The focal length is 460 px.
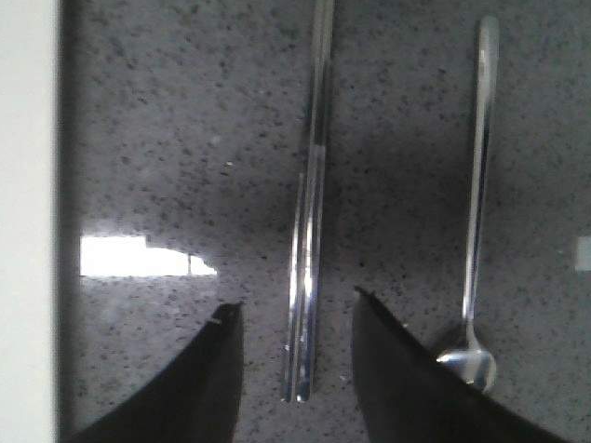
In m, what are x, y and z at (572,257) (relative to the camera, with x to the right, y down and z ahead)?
(0.129, 0.017, 0.217)

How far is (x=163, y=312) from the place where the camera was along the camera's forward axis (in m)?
0.20

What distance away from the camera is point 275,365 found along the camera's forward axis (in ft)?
0.69

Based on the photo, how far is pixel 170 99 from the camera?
0.19 meters

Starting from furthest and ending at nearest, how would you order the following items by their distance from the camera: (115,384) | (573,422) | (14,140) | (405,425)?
1. (573,422)
2. (115,384)
3. (14,140)
4. (405,425)

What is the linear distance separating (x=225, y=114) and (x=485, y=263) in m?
0.13

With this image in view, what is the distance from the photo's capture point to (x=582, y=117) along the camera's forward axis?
0.21 meters

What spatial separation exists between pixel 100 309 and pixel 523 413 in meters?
0.20

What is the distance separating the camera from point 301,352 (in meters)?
0.21

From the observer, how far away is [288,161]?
0.639 feet

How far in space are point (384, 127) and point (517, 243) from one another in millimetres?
82

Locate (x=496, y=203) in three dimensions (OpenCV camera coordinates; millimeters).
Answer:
(91, -8, 209)

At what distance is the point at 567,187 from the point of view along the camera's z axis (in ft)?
0.69

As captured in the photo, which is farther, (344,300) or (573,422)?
(573,422)

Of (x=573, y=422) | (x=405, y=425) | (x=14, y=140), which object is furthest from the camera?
(x=573, y=422)

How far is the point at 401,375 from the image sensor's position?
0.08m

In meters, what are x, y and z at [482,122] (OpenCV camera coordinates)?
(0.082, -0.043, 0.201)

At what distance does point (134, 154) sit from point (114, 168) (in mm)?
10

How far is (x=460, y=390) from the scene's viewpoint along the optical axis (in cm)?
7.5

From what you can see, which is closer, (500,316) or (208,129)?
(208,129)

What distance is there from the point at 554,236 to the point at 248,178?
143mm

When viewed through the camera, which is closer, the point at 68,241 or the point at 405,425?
the point at 405,425

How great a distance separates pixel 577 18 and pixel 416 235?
0.12 meters
